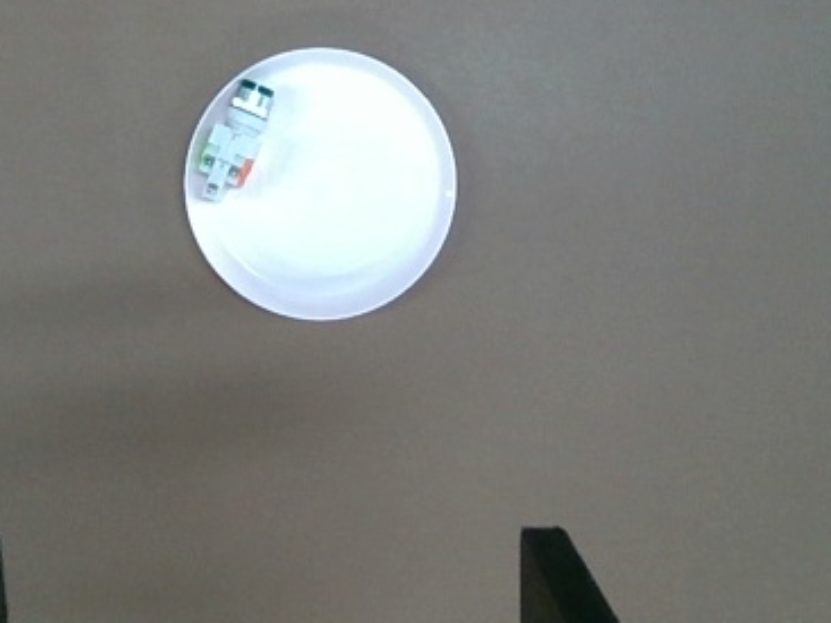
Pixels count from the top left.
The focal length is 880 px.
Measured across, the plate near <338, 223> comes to 18.5 centimeters.
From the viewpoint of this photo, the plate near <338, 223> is 61.1 centimeters away.
